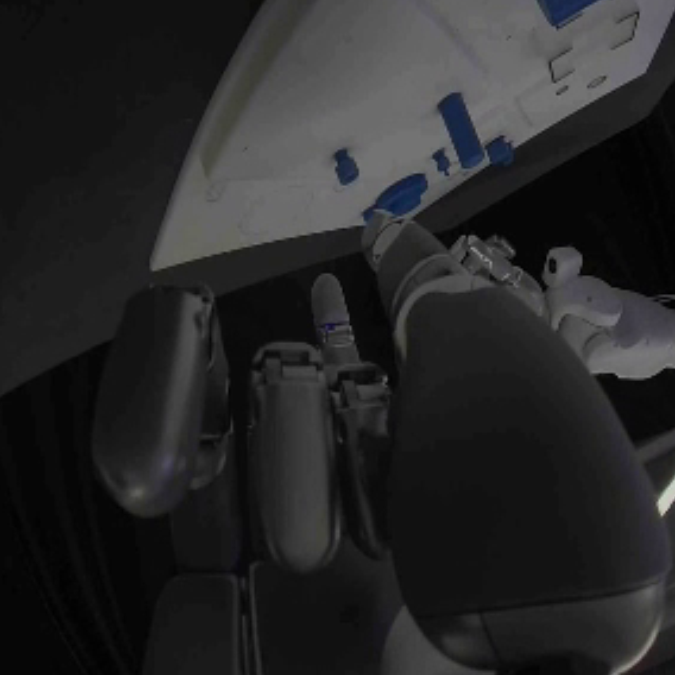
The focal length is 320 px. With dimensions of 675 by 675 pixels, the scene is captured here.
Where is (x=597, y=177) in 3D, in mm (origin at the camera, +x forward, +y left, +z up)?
(966, -1063, 561)

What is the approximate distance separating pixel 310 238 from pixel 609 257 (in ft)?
4.373

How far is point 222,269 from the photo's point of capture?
0.314 metres

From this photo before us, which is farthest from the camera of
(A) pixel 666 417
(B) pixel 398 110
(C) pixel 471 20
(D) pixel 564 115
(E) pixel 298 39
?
(A) pixel 666 417

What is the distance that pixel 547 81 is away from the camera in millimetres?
193

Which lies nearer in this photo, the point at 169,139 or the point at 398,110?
the point at 169,139

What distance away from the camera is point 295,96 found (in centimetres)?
12.1

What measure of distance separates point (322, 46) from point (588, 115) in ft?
1.486

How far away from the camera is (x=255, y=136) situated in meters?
0.134

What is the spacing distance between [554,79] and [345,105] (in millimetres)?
154

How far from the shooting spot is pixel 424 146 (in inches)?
9.85

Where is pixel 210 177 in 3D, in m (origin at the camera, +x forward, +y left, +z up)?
(0.145, 0.064, 0.061)

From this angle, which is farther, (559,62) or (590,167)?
(590,167)

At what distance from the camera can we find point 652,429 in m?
0.920

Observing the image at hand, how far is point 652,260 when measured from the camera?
2.934ft

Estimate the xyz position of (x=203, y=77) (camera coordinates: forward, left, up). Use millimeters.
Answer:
(115, 62, 86)

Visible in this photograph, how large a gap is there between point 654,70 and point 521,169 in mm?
299

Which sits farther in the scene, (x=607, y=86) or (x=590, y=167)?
(x=590, y=167)

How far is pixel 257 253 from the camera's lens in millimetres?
325

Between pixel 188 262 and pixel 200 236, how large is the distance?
4.2 centimetres

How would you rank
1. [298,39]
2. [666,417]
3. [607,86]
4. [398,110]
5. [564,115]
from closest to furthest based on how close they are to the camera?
1. [298,39]
2. [398,110]
3. [607,86]
4. [564,115]
5. [666,417]

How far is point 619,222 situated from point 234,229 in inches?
57.90

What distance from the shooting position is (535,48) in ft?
0.501
